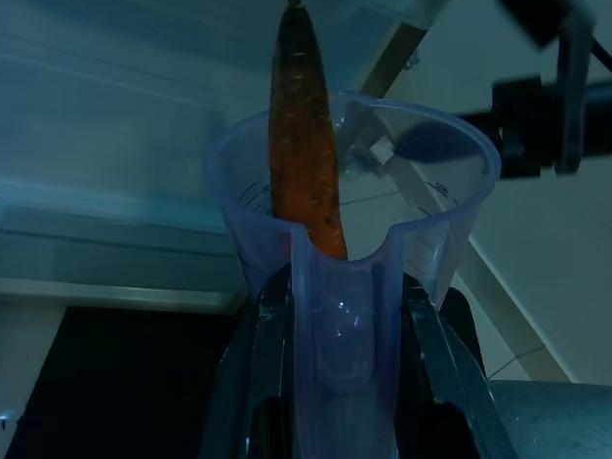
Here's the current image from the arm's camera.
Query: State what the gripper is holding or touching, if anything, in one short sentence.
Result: The gripper is holding a clear plastic measuring cup with a carrot in it.
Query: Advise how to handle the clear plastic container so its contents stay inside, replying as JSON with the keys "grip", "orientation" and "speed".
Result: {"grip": "firm but gentle, so the plastic does not bend or crack", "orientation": "keep the opening facing up", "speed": "move slowly and smoothly"}
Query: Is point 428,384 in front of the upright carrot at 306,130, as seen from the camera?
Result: Yes
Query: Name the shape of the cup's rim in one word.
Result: Round
